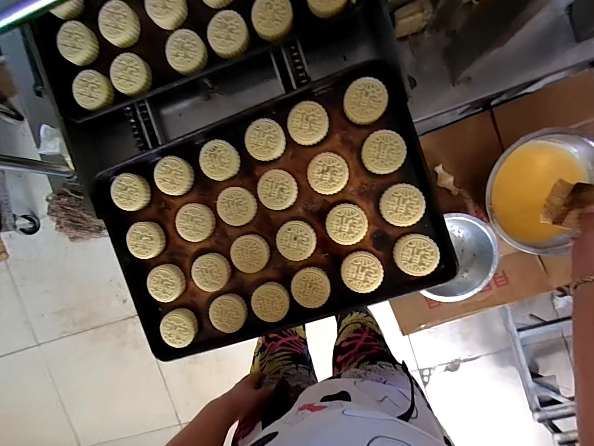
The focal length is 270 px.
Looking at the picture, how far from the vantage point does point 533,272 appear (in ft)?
1.948

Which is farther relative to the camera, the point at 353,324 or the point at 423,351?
the point at 423,351

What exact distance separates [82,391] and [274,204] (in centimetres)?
168.9

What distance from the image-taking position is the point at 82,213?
559mm

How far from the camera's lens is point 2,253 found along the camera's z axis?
143.1 centimetres

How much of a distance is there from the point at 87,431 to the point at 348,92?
2.103m

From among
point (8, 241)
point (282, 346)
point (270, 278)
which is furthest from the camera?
point (8, 241)

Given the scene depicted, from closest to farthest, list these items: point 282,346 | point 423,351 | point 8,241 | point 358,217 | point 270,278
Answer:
point 358,217
point 270,278
point 282,346
point 423,351
point 8,241

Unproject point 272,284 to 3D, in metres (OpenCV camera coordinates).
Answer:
(-0.046, 0.116, 0.507)

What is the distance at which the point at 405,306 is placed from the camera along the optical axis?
2.052ft

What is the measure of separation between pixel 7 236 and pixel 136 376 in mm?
962

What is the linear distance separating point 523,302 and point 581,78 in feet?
3.050

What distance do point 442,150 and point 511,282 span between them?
0.334 meters

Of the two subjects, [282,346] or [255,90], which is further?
[282,346]

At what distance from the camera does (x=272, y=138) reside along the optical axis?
48.1 cm

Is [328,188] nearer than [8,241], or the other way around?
[328,188]

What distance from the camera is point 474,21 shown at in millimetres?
430

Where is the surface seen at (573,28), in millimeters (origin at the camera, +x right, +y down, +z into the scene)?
(464, -327, 454)

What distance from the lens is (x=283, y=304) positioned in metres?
0.505

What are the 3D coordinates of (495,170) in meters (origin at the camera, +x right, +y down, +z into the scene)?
(0.370, -0.099, 0.505)

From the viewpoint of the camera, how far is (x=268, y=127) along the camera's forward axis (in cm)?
48.1

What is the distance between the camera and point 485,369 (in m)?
1.220

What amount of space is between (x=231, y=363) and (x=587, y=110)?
151.6 centimetres
